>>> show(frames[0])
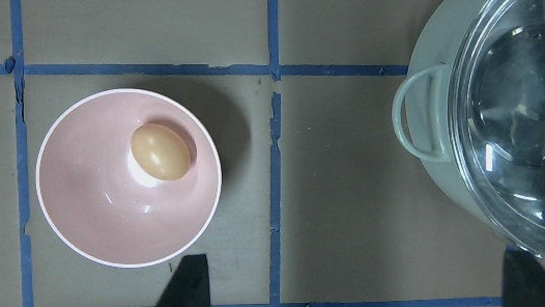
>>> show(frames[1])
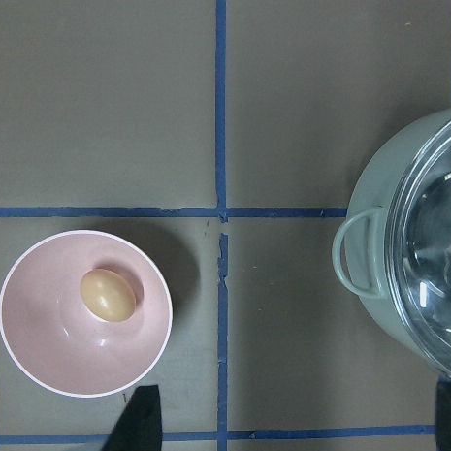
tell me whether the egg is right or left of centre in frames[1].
Left
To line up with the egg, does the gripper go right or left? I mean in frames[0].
Left
